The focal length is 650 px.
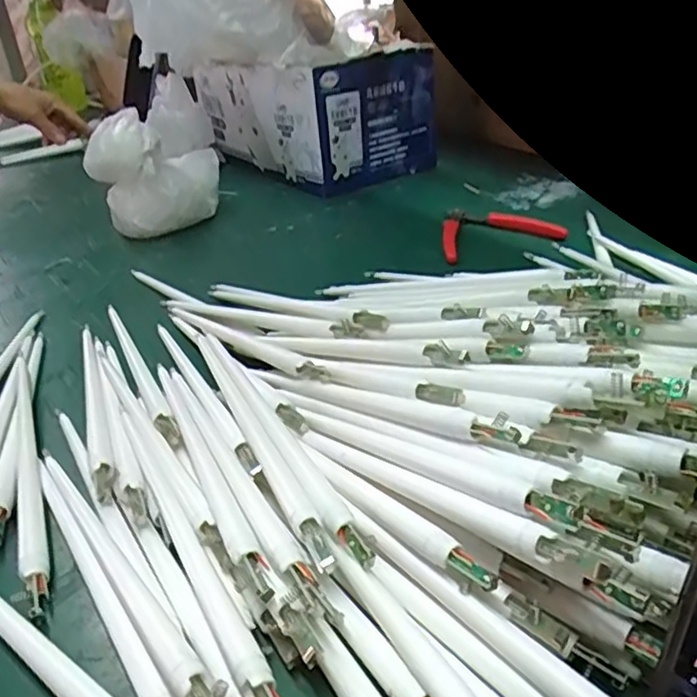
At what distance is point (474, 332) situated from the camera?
303 millimetres

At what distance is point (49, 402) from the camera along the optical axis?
0.39m

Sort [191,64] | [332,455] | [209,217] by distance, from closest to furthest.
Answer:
[332,455] → [209,217] → [191,64]

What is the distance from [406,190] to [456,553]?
0.54 metres

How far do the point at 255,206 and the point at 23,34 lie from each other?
1.16 meters

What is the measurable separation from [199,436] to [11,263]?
396mm

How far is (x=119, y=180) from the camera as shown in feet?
2.04

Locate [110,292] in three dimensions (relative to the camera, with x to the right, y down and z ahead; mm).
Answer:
(-194, -46, 533)

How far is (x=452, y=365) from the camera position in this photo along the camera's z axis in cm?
29.2

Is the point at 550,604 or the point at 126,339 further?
the point at 126,339

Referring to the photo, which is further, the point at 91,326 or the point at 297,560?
the point at 91,326

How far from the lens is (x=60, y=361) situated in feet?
1.42

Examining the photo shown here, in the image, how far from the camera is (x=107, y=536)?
286mm

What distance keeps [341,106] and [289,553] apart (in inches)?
21.55

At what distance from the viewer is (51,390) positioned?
1.316 ft

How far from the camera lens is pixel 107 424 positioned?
1.129ft

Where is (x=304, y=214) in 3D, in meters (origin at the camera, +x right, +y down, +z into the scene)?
(-0.045, -0.137, 0.667)

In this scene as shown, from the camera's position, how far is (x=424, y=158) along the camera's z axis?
768 millimetres

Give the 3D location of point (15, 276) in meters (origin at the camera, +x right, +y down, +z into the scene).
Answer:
(-0.297, -0.064, 0.583)

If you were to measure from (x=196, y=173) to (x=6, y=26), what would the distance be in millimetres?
1167

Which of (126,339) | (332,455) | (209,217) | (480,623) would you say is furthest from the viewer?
(209,217)

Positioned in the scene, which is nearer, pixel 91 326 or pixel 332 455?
pixel 332 455

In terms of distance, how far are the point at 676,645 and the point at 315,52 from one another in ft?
2.11
